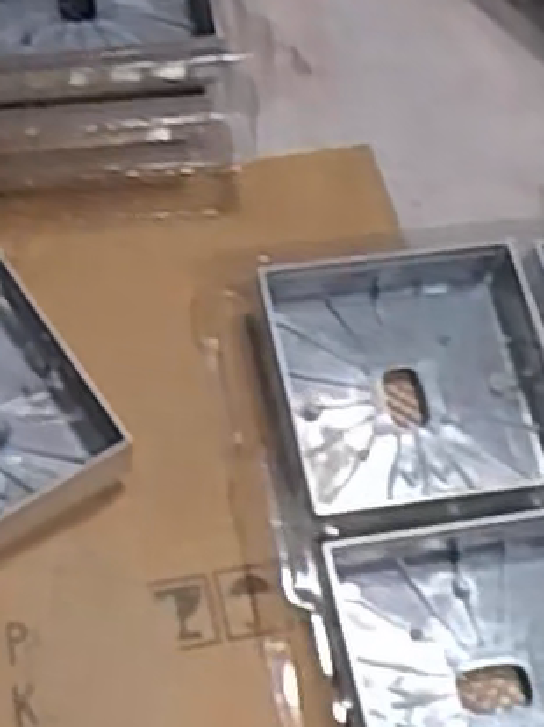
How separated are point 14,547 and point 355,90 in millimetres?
369

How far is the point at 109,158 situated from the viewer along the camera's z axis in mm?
675

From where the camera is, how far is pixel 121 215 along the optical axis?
702 mm

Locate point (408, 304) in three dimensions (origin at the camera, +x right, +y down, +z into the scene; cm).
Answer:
(7.2, -3.2, 68.0)

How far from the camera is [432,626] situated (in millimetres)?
586

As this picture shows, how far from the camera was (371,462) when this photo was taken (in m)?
0.62

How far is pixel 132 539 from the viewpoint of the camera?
600 mm

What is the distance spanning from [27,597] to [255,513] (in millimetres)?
115

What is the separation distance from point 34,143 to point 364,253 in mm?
183

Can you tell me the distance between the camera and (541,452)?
2.109ft

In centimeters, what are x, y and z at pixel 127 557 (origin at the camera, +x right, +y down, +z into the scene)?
(-6.9, 9.1, 59.5)

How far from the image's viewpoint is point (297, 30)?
79.7cm

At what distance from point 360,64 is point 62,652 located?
423 millimetres

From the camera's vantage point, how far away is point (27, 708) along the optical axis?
0.56 metres

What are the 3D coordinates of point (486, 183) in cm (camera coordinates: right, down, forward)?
(12.3, -10.4, 73.7)

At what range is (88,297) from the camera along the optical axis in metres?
0.68

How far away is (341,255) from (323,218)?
0.114ft

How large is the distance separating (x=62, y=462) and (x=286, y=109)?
0.30 meters
